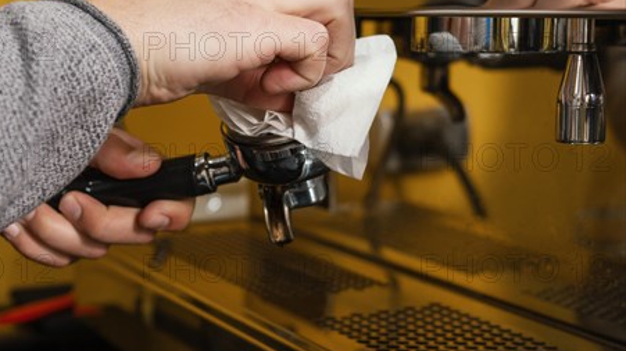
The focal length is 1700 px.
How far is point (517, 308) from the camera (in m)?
1.193
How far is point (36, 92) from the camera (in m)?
0.835
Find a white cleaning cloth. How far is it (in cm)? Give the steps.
Position in the image: (328, 110)
Edges: (232, 129), (392, 75)
Size in the image = sqrt((392 - 232)^2 + (129 - 75)^2) = 169 px
Real size: about 9.5 cm
Depth = focal length * real size / size in the image = 1700 * 9.5 / 169 = 95.6 cm
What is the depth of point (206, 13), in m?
0.894
